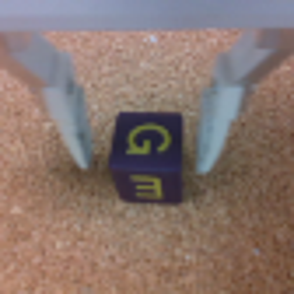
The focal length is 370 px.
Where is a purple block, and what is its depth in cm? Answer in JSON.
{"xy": [145, 162], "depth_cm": 16.5}
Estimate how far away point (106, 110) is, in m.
0.231
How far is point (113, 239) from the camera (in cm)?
18.3
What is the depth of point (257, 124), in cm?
21.5
